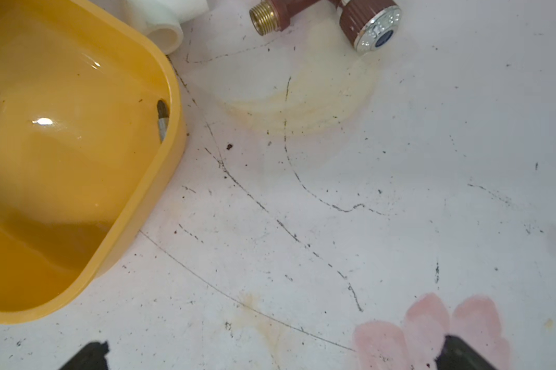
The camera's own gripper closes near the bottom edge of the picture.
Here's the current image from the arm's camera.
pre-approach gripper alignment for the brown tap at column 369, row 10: 7 cm right, 7 cm up
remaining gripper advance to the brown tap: 19 cm
